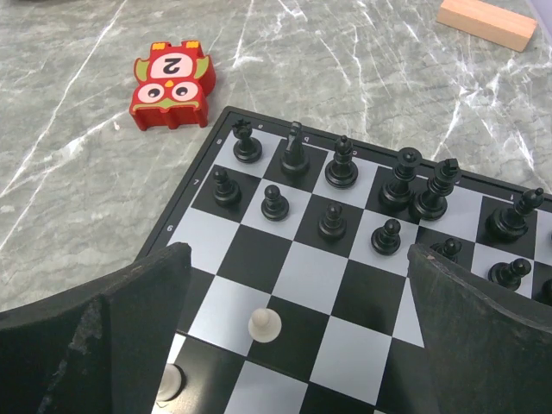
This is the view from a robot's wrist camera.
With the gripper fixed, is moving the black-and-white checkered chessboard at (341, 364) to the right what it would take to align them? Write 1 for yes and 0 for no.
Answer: 0
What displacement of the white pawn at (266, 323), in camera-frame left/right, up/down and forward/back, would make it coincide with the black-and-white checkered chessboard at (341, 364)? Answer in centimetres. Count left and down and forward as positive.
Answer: -3.6, +1.8, -0.5
